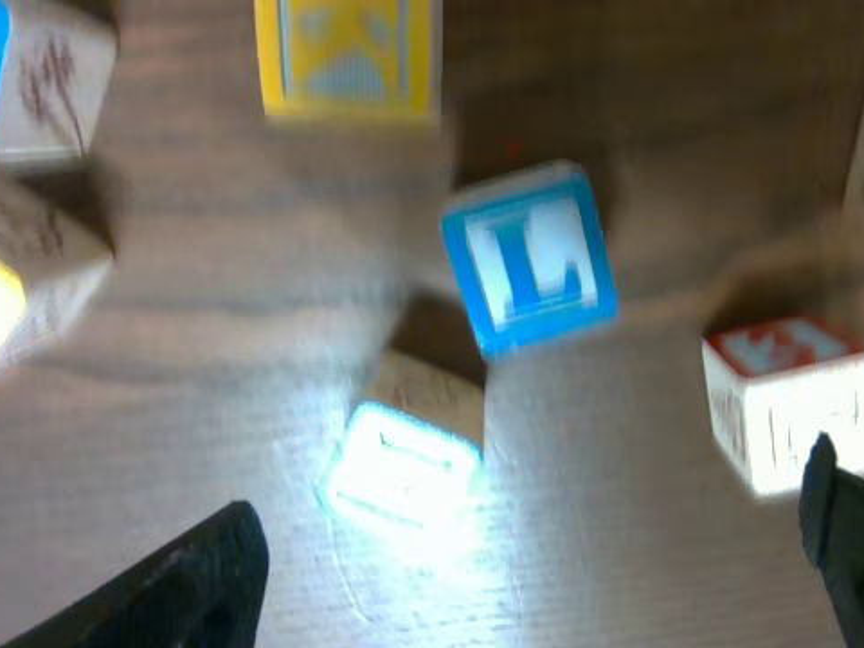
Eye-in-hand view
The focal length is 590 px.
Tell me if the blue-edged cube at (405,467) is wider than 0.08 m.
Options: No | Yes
No
